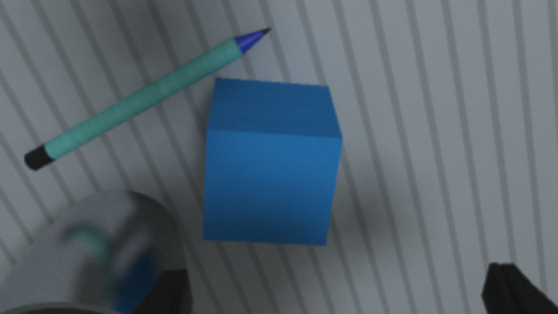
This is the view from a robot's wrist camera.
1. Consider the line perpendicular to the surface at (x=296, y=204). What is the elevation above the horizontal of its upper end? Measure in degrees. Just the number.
90
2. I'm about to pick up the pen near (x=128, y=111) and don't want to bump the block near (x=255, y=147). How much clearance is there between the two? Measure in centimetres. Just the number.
0.4
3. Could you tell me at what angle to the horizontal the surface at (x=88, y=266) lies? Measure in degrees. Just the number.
87
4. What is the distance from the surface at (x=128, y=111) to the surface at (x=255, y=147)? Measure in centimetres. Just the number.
7.9
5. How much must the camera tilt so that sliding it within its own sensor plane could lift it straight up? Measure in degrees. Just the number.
60
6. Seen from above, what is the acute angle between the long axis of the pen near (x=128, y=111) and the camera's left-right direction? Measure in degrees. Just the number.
30
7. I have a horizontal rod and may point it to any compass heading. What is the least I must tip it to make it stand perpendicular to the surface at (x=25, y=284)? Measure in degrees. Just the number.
2
